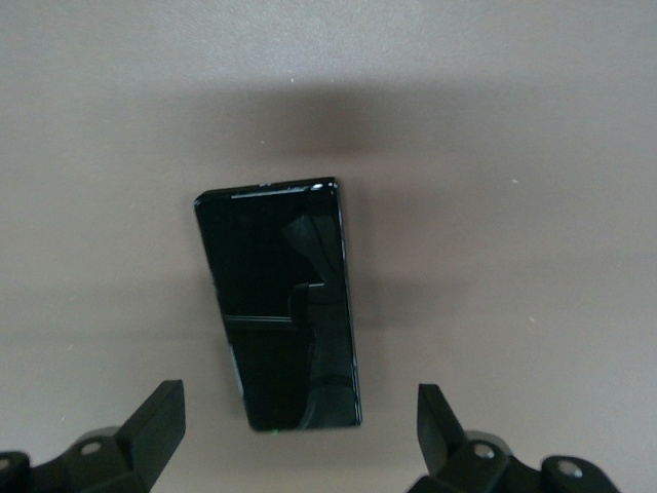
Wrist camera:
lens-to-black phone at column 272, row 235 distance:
8 inches.
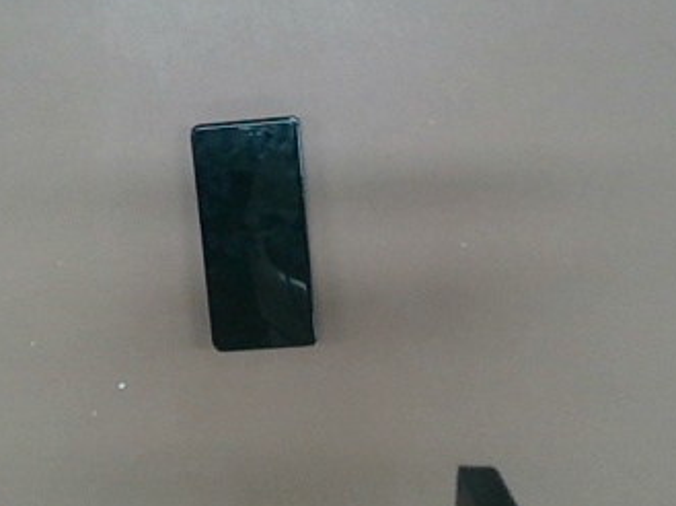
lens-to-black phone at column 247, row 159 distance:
21 inches.
